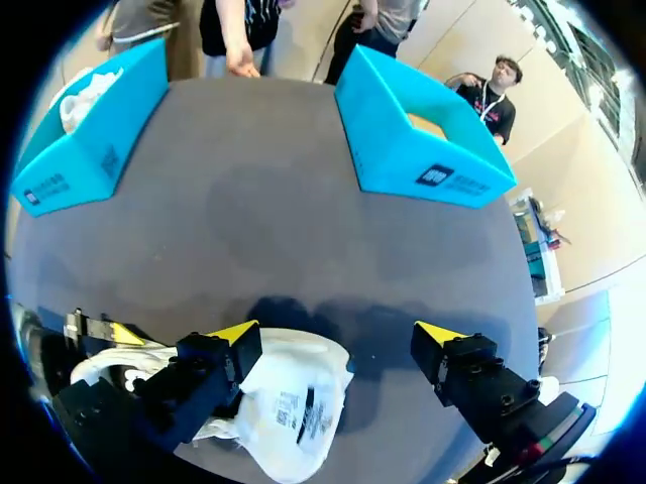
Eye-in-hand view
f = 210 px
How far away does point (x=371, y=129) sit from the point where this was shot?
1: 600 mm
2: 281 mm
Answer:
2
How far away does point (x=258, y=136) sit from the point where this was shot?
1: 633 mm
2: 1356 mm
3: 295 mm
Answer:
3
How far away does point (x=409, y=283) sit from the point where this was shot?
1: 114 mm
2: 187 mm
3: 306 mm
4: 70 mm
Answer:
3
